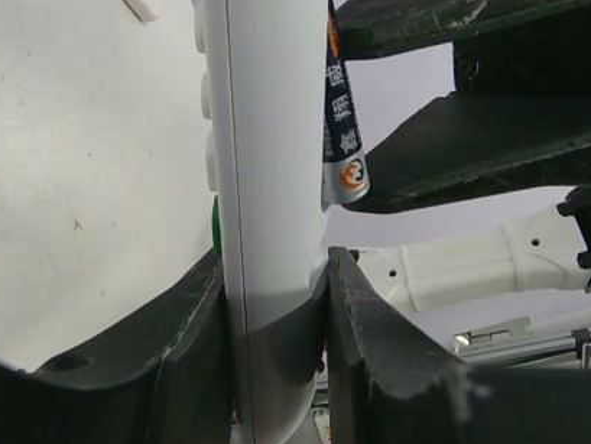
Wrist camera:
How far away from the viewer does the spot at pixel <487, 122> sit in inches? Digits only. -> 5.2
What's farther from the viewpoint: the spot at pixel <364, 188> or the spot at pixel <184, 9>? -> spot at pixel <184, 9>
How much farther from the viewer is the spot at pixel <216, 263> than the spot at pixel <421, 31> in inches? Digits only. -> 0.9
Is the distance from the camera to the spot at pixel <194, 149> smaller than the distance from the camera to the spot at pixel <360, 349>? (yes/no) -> No.
